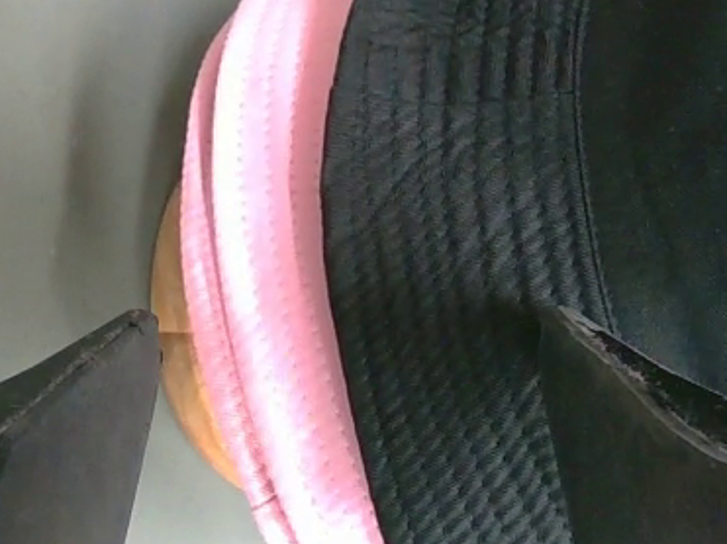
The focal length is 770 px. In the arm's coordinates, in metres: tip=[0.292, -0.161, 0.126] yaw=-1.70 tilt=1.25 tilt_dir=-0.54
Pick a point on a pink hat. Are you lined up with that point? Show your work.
Pink hat: at (263, 333)
Spot straight below the gripper: (270, 330)
Error right in the picture: about 0.000 m
Error up in the picture: about -0.001 m
Picture right, in the arm's axes = (cos(yaw), sin(yaw)) = (cos(-1.70), sin(-1.70)) = (-0.129, -0.992)
Picture up, in the arm's axes = (-sin(yaw), cos(yaw)) = (0.992, -0.129)
Move = error right * picture right + error up * picture up = 0.000 * (-0.129, -0.992) + (-0.001) * (0.992, -0.129) = (-0.001, 0.000) m
New position = tip + move = (0.292, -0.161) + (-0.001, 0.000) = (0.291, -0.161) m
Distance to move = sqrt((-0.001)^2 + 0.000^2) = 0.001 m
Lined up (within 0.02 m)? 0.001 < 0.02, so yes
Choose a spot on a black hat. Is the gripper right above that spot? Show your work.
Black hat: at (647, 90)
Spot straight below the gripper: (270, 330)
Error right in the picture: about 0.043 m
Error up in the picture: about 0.049 m
Picture right, in the arm's axes = (cos(yaw), sin(yaw)) = (cos(-1.70), sin(-1.70)) = (-0.129, -0.992)
Picture up, in the arm's axes = (-sin(yaw), cos(yaw)) = (0.992, -0.129)
Move = error right * picture right + error up * picture up = 0.043 * (-0.129, -0.992) + 0.049 * (0.992, -0.129) = (0.043, -0.049) m
New position = tip + move = (0.292, -0.161) + (0.043, -0.049) = (0.335, -0.210) m
Distance to move = sqrt(0.043^2 + (-0.049)^2) = 0.065 m
Lined up (within 0.02 m)? 0.065 >= 0.02, so no
